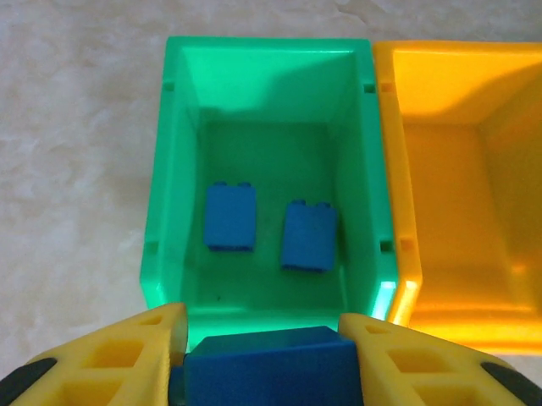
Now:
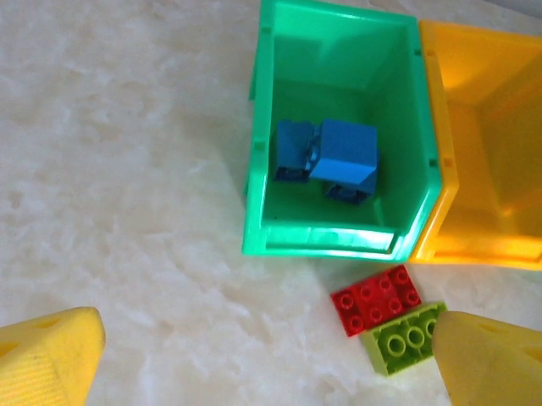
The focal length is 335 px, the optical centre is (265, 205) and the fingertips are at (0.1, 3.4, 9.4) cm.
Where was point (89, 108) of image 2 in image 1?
[12, 182]
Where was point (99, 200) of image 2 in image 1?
[21, 289]
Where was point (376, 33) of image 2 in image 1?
[319, 64]
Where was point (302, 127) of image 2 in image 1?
[240, 192]
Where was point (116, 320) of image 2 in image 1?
out of view
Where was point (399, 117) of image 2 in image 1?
[353, 173]
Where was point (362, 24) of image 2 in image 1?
[298, 57]
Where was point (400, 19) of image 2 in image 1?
[347, 44]
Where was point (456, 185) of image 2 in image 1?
[419, 274]
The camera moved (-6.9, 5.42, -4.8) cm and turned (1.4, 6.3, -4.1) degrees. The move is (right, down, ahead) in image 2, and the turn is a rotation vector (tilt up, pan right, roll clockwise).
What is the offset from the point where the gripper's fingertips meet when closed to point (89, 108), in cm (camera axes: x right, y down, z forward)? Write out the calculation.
In image 1: (12, 182)
Lens distortion: small
With the camera's turn undone = (12, 182) rotated by (-1.4, -6.3, 4.1) degrees = (-48, 167)
Disparity in x = -48 - 89 = -137 px
Pixels from centre = -48 - 265 = -313 px
Depth = (focal length · move right - pixels from centre · move ahead) / disparity = (335 · (-6.9) - (-313) · (-4.8)) / (-137) = (-2311.5 - 1502.4) / (-137) = -3813.9 / (-137) = 27.8 cm
Right of the camera ≈ -14.8 cm
Down from the camera ≈ -8.2 cm
Offset = (right, down, depth) - fingertips = (-14.8, -8.2, 27.8) - (0.1, 3.4, 9.4) = (-14.9, -11.6, 18.4) cm
If I closed now, would that point be between the fingertips? no
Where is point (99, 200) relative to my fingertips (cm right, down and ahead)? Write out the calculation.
In image 1: (21, 289)
Lens distortion: small
With the camera's turn undone = (21, 289) rotated by (-1.4, -6.3, 4.1) degrees = (-49, 285)
Disparity in x = -49 - 99 = -148 px
Pixels from centre = -49 - 265 = -314 px
Depth = (focal length · move right - pixels from centre · move ahead) / disparity = (335 · (-6.9) - (-314) · (-4.8)) / (-148) = (-2311.5 - 1507.2) / (-148) = -3818.7 / (-148) = 25.8 cm
Right of the camera = (x - centre x) · depth / focal length = (99 - 265) · 25.8 / 335 = -12.8 cm
Down from the camera = (y - centre y) · depth / focal length = (200 - 205) · 25.8 / 335 = -0.4 cm
Offset = (right, down, depth) - fingertips = (-12.8, -0.4, 25.8) - (0.1, 3.4, 9.4) = (-12.9, -3.8, 16.4) cm
If I closed now, would that point be between the fingertips? no
